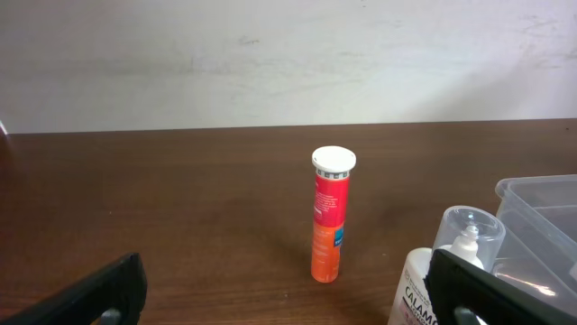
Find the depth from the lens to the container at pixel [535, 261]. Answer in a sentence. Looking through the camera, the container at pixel [535, 261] is about 23.9 cm away.
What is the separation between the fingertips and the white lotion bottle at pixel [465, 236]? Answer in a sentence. The separation between the fingertips and the white lotion bottle at pixel [465, 236] measures 12.9 cm.
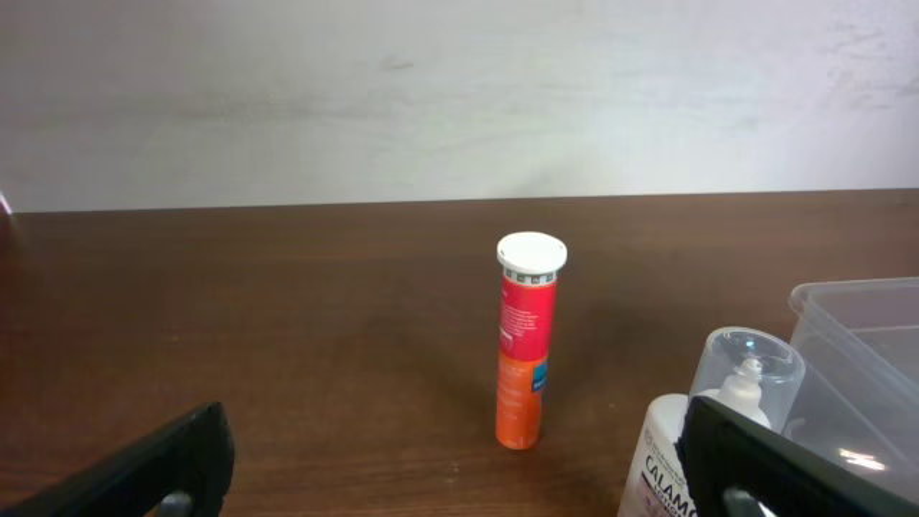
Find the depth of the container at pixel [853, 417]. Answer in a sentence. Looking through the camera, the container at pixel [853, 417] is about 23.9 cm away.
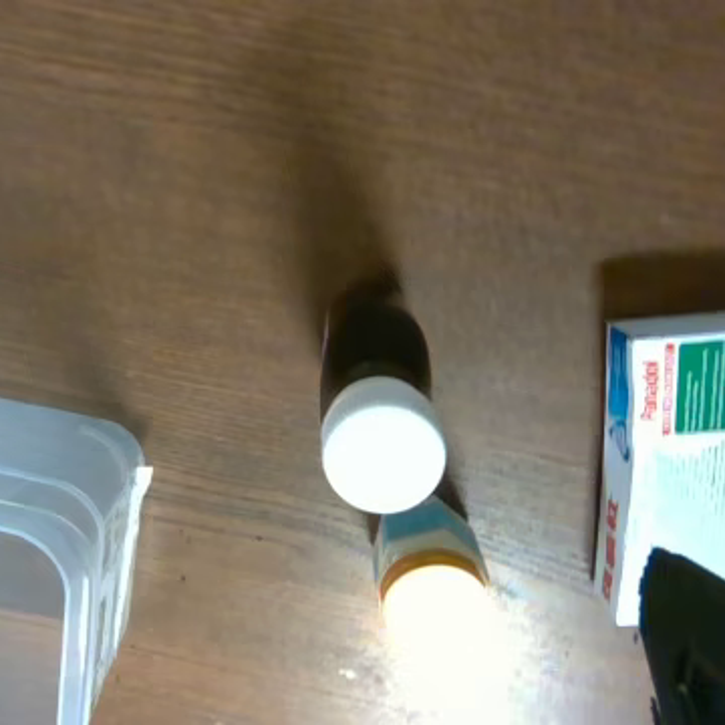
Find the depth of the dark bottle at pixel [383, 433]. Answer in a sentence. Looking through the camera, the dark bottle at pixel [383, 433] is about 15.5 cm away.
